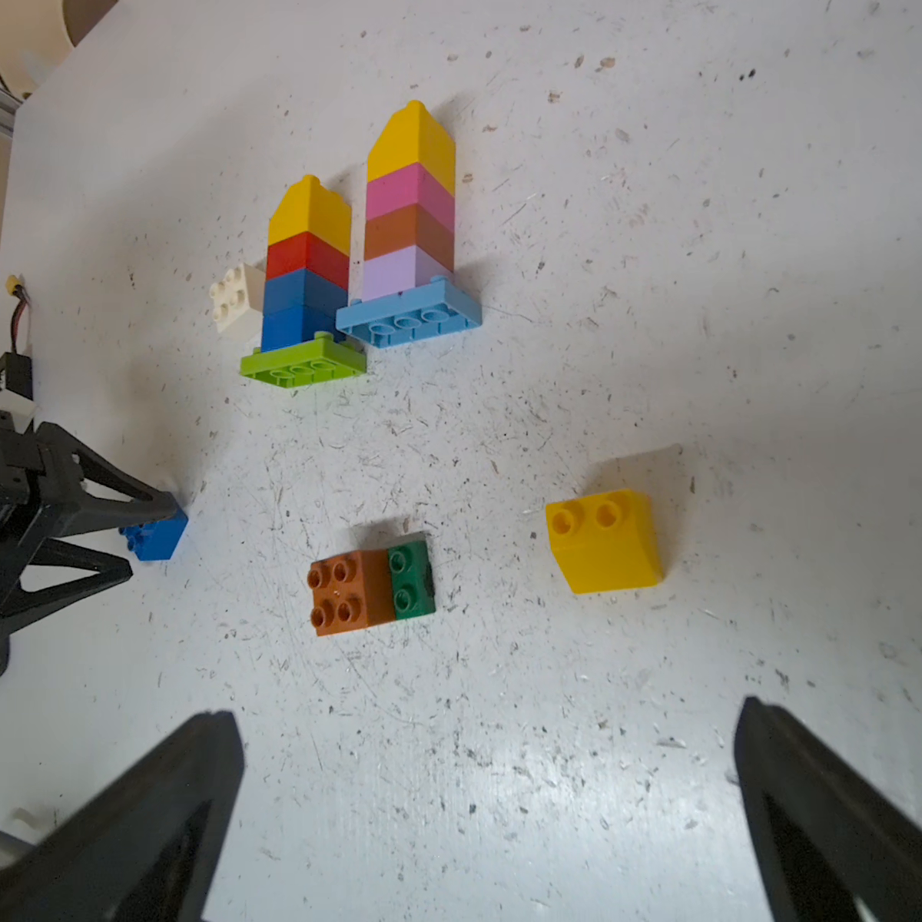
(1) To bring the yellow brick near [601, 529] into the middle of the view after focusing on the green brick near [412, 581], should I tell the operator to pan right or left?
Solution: right
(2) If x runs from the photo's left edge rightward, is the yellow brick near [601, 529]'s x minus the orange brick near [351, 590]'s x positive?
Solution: yes
